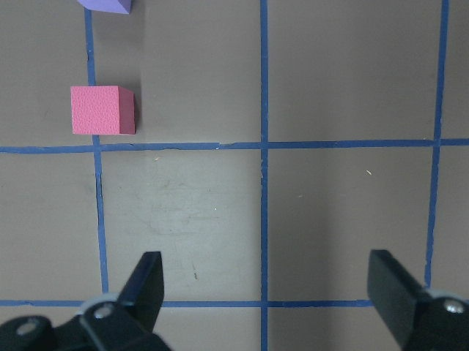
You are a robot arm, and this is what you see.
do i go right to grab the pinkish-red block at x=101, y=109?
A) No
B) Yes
A

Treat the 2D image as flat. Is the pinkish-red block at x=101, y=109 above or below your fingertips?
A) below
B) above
B

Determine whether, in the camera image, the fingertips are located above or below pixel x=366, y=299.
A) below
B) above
B

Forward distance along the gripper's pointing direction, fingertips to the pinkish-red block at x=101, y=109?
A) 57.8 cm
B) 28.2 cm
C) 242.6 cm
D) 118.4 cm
B

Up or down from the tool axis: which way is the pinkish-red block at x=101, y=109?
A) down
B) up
B

